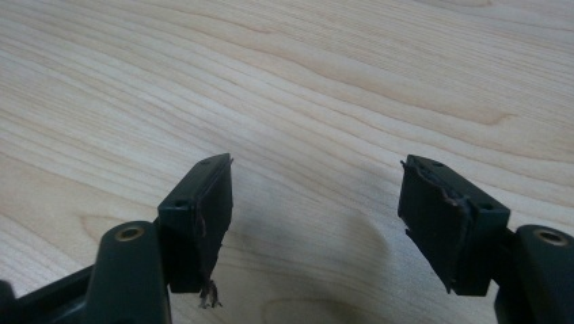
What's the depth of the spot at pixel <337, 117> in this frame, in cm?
roughly 14.2 cm
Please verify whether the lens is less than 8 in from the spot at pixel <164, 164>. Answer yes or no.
yes
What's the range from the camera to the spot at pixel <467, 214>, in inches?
roughly 2.6 in
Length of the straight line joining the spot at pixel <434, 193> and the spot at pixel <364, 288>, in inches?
roughly 1.8 in
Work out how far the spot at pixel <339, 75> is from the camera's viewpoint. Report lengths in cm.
roughly 15.5 cm
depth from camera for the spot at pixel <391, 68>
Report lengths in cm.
roughly 16.0 cm
